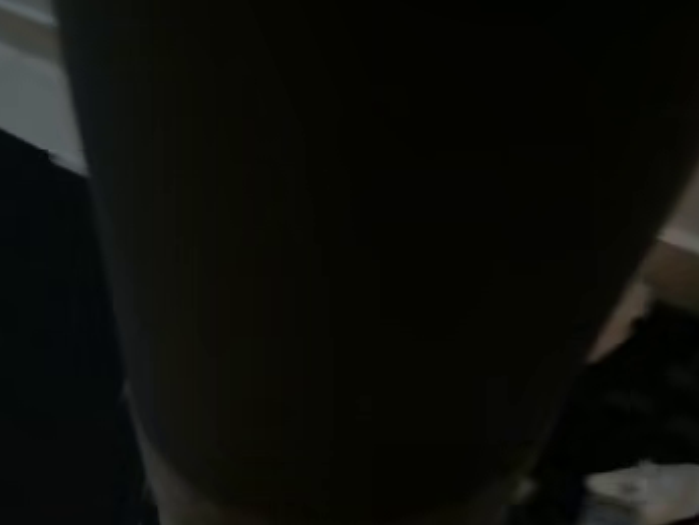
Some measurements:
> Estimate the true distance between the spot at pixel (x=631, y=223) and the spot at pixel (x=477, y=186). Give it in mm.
10 millimeters
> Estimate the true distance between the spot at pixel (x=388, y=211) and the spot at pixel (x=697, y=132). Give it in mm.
18 millimeters
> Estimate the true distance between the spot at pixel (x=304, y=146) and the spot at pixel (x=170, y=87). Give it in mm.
8 millimeters
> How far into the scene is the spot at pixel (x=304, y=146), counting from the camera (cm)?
4.3 centimeters
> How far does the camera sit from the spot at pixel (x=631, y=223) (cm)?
4.8 centimeters
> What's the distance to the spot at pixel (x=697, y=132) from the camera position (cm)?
4.8 centimeters
